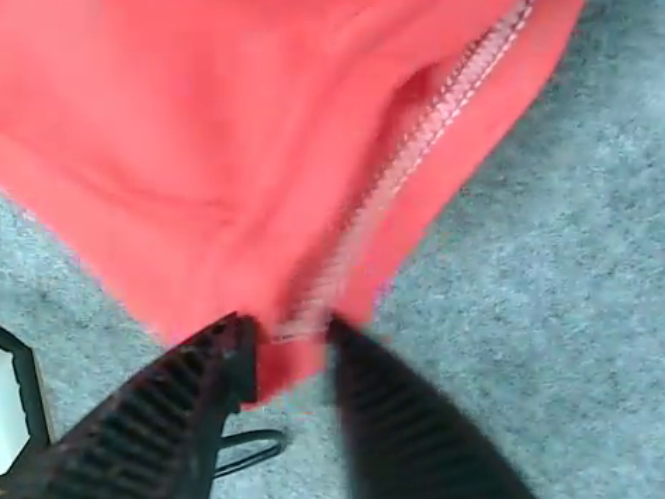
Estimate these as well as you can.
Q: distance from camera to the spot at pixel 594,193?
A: around 183 mm
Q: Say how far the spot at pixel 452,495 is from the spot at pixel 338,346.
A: around 42 mm
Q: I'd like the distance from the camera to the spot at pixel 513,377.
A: around 221 mm
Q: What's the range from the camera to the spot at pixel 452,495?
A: around 86 mm
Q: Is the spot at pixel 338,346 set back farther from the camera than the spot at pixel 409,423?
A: yes
